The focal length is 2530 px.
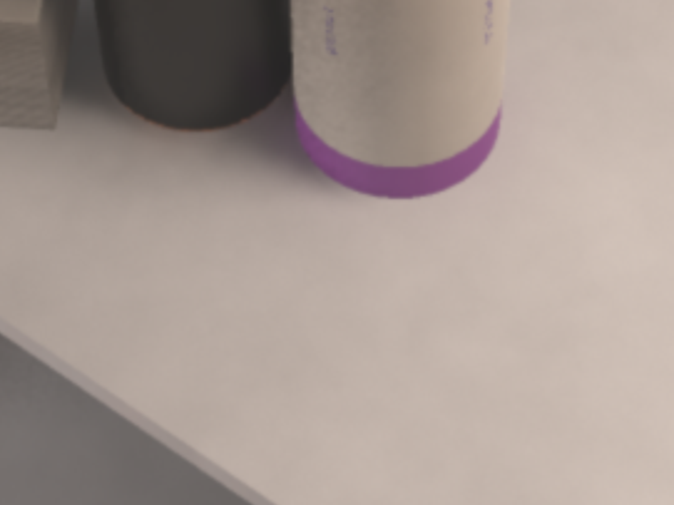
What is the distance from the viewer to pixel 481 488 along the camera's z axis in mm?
642

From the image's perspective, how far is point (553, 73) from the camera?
2.350 ft

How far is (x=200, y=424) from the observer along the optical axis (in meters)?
0.65

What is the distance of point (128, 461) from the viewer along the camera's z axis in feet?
2.74
